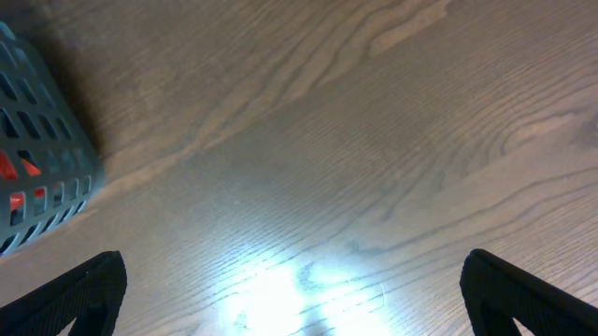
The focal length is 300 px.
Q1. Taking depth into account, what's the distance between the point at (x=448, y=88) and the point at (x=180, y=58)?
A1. approximately 31.2 cm

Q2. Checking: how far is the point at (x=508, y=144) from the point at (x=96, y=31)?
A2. approximately 49.7 cm

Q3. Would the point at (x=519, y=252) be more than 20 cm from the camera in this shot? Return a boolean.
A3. true

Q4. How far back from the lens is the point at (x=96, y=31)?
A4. approximately 33.5 cm

